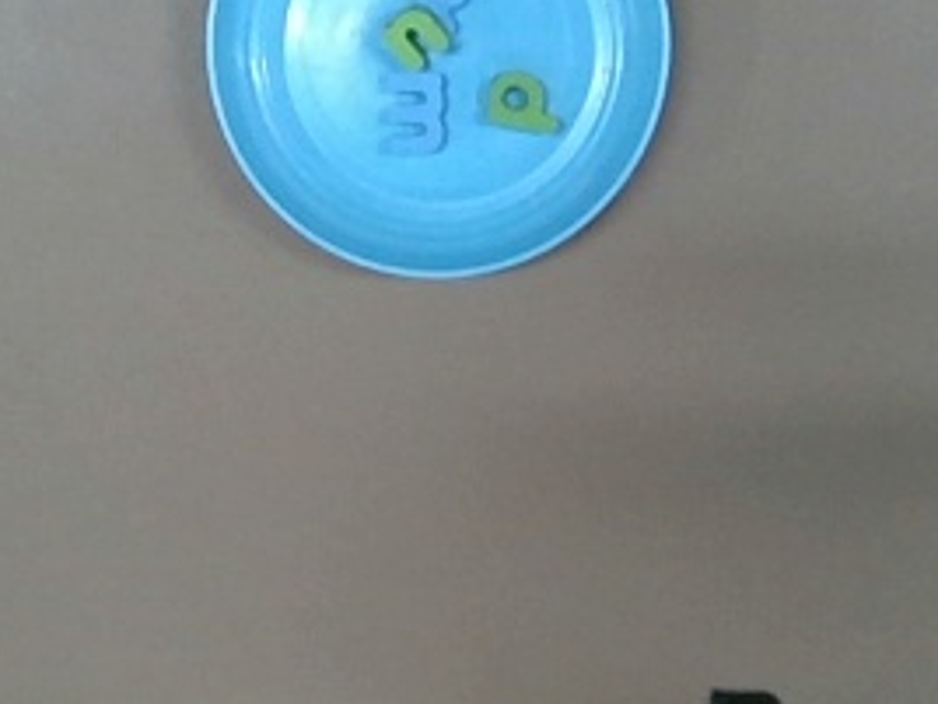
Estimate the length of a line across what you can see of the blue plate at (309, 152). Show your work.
Physical span ≈ 20.1 cm
Opposite edges: (208, 45), (673, 45)
Span in the image = 673 - 208 = 465 px
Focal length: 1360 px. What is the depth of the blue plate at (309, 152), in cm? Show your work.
Depth = focal length * physical span / span in the image = 1360 * 20.1 / 465 = 58.8 cm
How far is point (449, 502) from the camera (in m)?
0.631
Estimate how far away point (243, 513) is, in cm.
63.4
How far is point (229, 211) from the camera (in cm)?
61.7
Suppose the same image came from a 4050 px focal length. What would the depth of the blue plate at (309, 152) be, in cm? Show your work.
Depth = focal length * physical span / span in the image = 4050 * 20.1 / 465 = 175.1 cm
